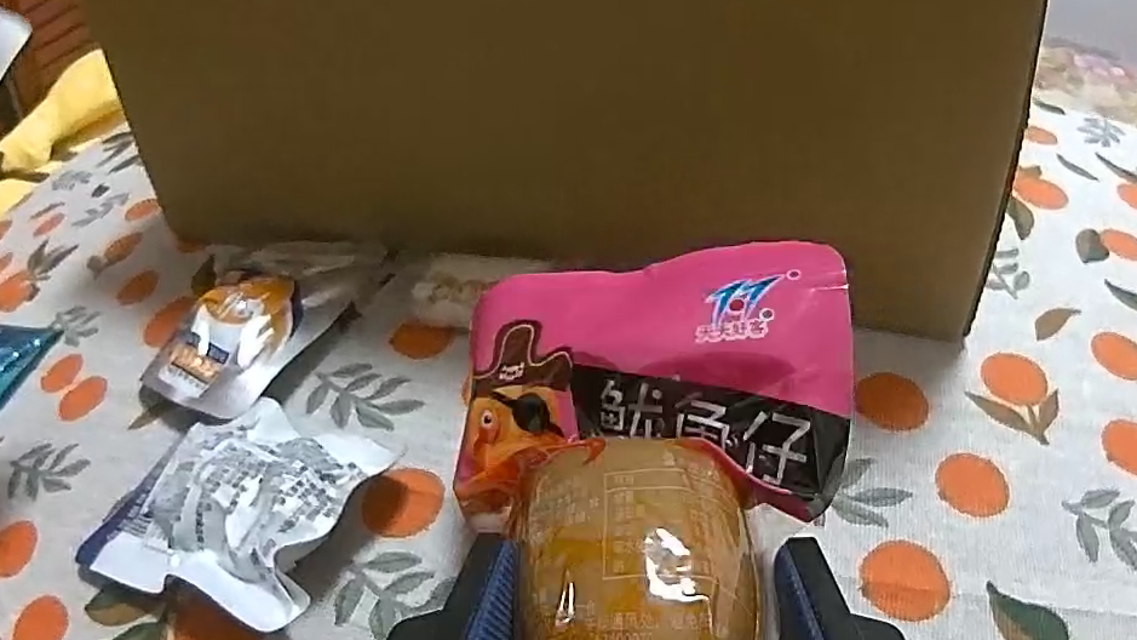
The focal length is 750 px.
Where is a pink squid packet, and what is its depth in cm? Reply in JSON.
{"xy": [725, 347], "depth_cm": 11.8}
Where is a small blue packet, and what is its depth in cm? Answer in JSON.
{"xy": [12, 352], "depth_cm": 20.4}
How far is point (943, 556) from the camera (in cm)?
15.0
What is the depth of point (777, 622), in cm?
10.2
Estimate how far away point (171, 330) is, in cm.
22.1
